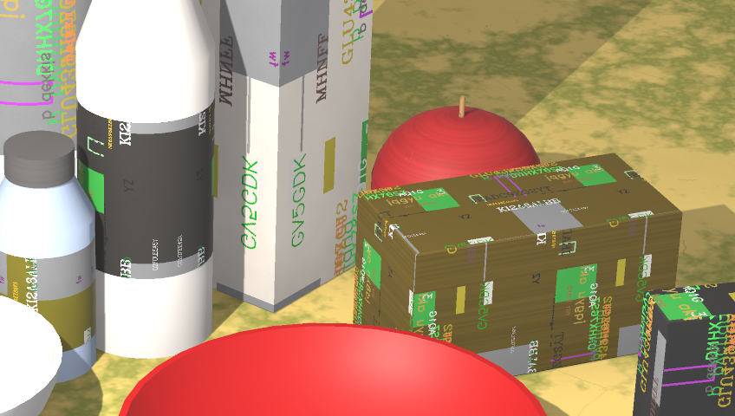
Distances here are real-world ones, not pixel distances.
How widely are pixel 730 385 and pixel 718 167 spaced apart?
309 mm

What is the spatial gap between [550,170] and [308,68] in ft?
0.395

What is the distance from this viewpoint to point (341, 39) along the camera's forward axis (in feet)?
3.880

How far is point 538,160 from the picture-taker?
1236 mm

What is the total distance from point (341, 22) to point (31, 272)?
183mm

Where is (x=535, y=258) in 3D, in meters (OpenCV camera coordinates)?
(0.073, 0.022, 1.138)

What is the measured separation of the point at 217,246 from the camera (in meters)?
1.212

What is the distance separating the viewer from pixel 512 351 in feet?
3.789

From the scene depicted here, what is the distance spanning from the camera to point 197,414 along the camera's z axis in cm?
108.8

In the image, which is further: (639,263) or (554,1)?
(554,1)

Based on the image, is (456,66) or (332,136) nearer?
(332,136)

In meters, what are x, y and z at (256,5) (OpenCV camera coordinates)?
(-0.048, -0.088, 1.145)

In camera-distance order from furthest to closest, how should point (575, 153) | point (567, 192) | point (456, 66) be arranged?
point (456, 66), point (575, 153), point (567, 192)

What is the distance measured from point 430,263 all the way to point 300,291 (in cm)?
11.7

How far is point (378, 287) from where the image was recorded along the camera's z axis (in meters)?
1.159

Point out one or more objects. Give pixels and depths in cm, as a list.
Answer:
- box (518, 261): 113.5 cm

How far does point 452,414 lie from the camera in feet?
3.601

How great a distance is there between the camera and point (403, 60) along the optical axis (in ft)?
4.838
